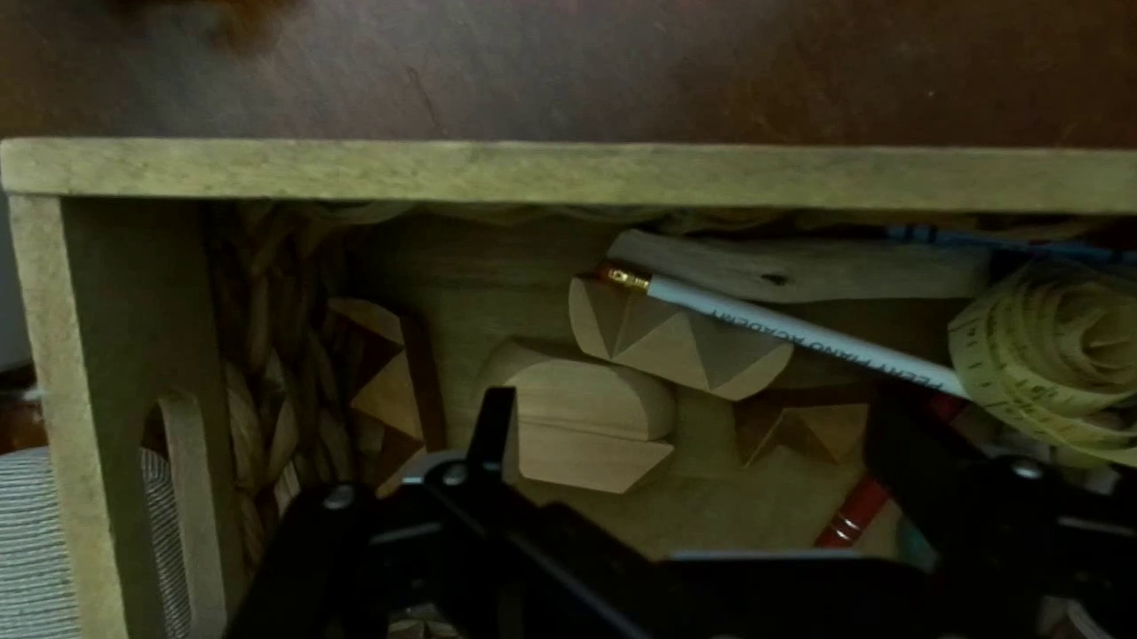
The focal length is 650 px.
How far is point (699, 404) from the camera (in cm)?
23.6
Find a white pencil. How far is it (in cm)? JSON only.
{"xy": [799, 336], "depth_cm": 20.6}
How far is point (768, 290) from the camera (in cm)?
20.9
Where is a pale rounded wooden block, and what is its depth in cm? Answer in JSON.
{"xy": [587, 398], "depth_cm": 21.7}
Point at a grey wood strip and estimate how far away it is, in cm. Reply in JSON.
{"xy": [816, 266], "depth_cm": 20.5}
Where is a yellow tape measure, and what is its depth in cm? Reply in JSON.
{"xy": [1053, 345], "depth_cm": 17.4}
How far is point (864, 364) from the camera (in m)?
0.204
